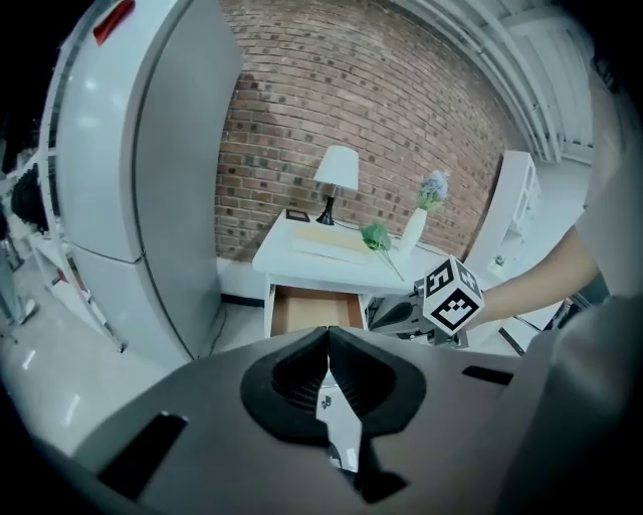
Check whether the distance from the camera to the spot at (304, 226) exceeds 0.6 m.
nope
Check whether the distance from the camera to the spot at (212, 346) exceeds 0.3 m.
yep
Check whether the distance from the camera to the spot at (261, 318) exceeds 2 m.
nope
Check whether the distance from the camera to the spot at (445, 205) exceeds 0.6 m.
yep
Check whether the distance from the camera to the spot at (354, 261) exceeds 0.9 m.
nope
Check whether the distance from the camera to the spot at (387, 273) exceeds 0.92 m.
nope
